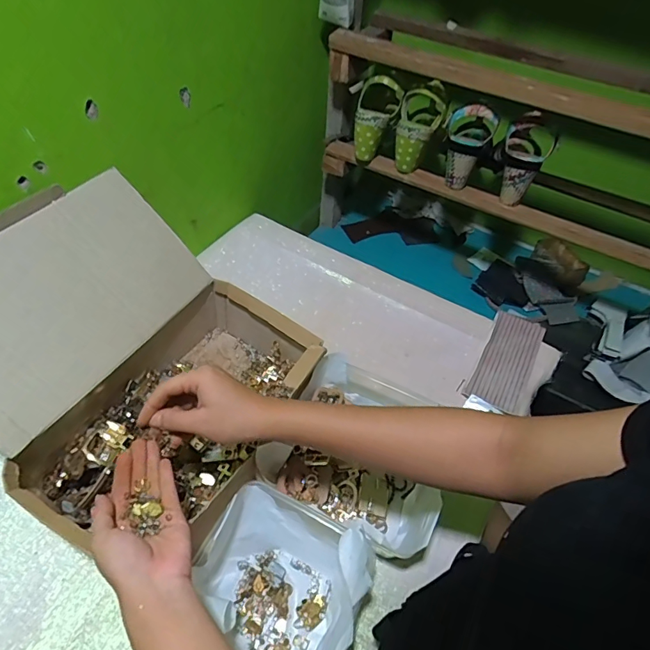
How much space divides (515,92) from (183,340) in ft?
2.059

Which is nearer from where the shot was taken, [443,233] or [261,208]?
[261,208]

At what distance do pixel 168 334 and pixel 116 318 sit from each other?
8.0cm

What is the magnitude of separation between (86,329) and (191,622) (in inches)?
13.68

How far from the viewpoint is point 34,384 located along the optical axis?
1.583ft

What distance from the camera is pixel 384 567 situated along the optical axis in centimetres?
51.3

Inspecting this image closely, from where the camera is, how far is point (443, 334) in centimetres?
73.5

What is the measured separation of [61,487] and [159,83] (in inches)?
20.73

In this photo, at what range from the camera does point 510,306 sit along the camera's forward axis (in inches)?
38.65

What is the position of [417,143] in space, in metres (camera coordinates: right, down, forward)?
(0.165, -0.323, 0.798)

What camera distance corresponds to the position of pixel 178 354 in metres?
0.674

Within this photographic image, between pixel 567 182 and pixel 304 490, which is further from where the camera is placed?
pixel 567 182

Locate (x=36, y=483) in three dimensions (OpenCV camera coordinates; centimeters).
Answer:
(-32.7, 18.0, 50.7)

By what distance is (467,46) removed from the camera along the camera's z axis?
2.693 ft

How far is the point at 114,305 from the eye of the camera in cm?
55.4

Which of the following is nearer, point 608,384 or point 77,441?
point 77,441

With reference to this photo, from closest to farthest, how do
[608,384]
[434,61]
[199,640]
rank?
[199,640]
[434,61]
[608,384]

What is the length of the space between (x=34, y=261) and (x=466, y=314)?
0.628 meters

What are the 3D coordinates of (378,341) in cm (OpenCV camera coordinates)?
(8.7, 2.8, 72.6)

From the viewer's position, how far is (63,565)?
1.598 ft

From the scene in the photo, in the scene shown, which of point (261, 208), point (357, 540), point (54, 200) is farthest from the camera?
point (261, 208)

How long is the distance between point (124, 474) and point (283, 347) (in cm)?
27.9

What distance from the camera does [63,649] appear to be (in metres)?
0.441
